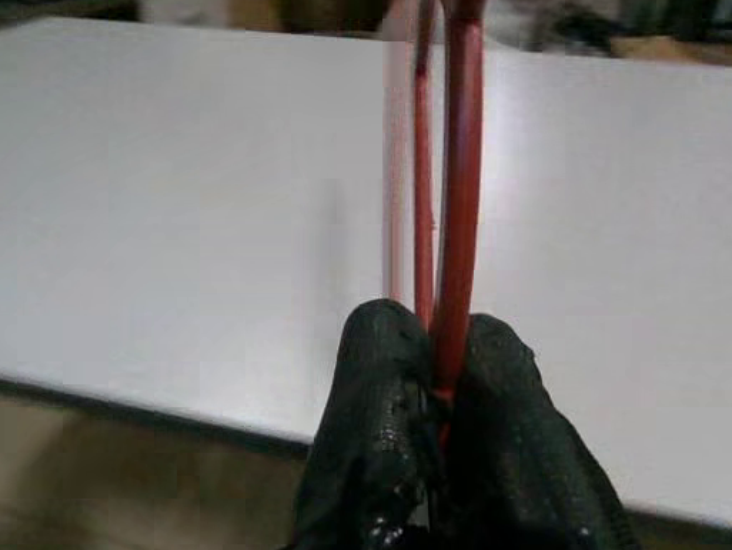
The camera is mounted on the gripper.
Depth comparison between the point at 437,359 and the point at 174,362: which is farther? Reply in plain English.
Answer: In terms of distance to the camera, between the point at 437,359 and the point at 174,362 the larger belongs to the point at 174,362.
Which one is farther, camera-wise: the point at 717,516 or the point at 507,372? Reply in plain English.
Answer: As for the point at 717,516 and the point at 507,372, the farther away is the point at 717,516.
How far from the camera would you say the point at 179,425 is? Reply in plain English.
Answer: In camera coordinates, the point at 179,425 has a depth of 9.0 inches.
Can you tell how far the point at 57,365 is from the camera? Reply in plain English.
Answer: The camera is separated from the point at 57,365 by 9.7 inches.
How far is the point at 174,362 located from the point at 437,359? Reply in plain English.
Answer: The estimated distance from the point at 437,359 to the point at 174,362 is 7.7 inches.
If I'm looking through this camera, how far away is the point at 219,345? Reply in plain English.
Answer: The z-distance from the camera to the point at 219,345 is 10.1 inches.
